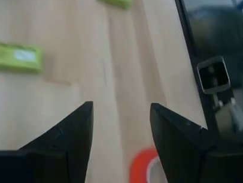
Query: Where does the red roll at pixel x=142, y=165 sit laterally compared with the fingertips (centimeters)?
Result: Right by 3.1 centimeters
Query: Which one, up or down in the camera frame, makes the tool point straight at the red roll at pixel x=142, y=165?
Result: Down
Query: Is the red roll at pixel x=142, y=165 beyond where the jaws end up after a 10 centimeters advance along their pointing direction? (Y/N)
Result: N
